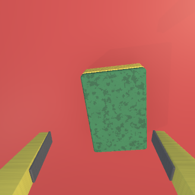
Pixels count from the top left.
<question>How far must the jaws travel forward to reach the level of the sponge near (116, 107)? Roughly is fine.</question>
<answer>5 centimeters.</answer>
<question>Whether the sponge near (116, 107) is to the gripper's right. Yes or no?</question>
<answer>Yes</answer>
